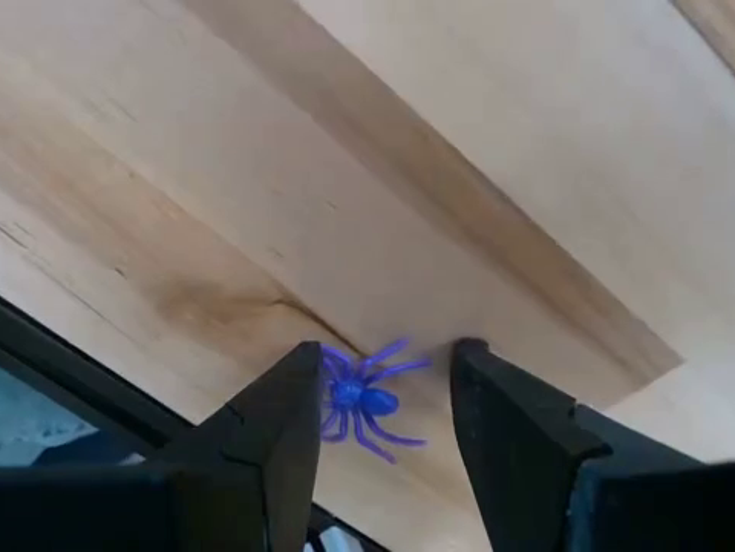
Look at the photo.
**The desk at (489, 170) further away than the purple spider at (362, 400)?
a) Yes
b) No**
b)

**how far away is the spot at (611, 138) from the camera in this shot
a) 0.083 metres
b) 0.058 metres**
a)

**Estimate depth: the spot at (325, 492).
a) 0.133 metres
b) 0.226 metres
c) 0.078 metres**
a)

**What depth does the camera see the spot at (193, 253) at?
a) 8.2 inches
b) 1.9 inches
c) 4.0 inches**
c)

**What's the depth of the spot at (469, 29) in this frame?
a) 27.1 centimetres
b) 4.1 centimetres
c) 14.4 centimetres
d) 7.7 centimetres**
d)

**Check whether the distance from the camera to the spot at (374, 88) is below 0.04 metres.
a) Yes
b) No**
b)

